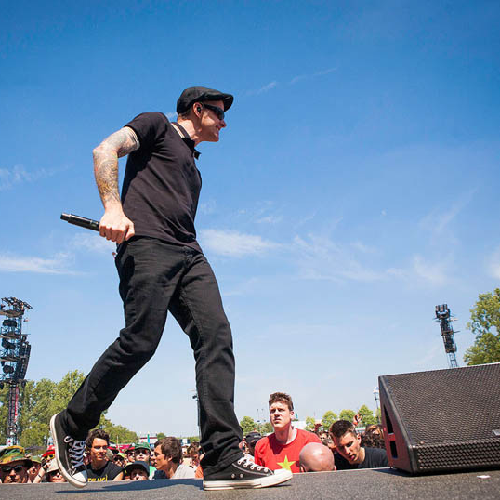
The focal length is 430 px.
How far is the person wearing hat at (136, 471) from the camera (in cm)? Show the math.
Endpoints: (124, 471), (149, 471)
Physical size ~ 31.4 cm
Size in pixels = 149 - 124 = 25 px
Distance = focal length * physical size / size in pixels = 430 * 31.4 / 25 = 540.1 cm
